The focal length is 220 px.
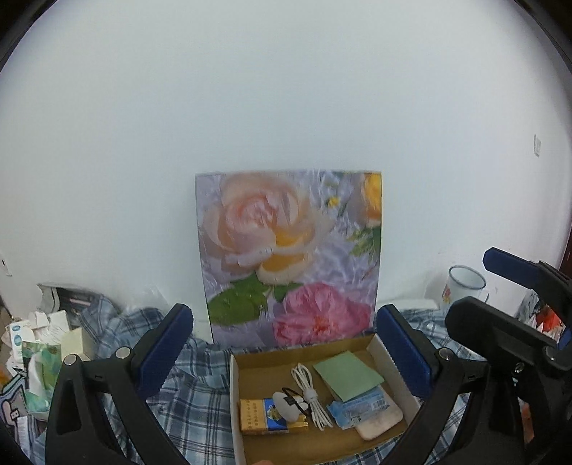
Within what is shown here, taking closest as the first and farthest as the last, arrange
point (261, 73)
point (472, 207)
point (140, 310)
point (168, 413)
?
point (168, 413) < point (261, 73) < point (140, 310) < point (472, 207)

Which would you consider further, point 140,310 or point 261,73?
point 140,310

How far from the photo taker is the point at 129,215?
318 mm

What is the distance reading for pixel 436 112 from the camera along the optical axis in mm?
332

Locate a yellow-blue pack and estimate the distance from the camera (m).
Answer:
[264,419], 0.207 m

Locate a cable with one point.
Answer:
(310, 391)

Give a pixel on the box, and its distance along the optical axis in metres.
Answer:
[235, 398], 0.229 metres

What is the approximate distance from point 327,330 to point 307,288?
0.10 meters

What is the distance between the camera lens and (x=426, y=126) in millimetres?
341

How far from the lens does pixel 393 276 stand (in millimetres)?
449

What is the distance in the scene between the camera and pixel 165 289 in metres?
0.38

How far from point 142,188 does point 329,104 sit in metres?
0.34

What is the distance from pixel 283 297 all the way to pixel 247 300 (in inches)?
2.29

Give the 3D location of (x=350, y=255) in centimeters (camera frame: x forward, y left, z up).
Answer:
(34.9, -10.5, -3.6)

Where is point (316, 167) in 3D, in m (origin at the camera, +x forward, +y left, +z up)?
(0.343, -0.048, 0.105)

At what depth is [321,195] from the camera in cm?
33.2

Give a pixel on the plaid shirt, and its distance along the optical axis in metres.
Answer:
(198, 387), 0.258 metres

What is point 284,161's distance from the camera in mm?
333

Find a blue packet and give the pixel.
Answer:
(360, 407)

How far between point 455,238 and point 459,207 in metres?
0.08

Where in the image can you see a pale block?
(381, 424)

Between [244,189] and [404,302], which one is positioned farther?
[404,302]

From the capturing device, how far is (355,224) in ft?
1.12
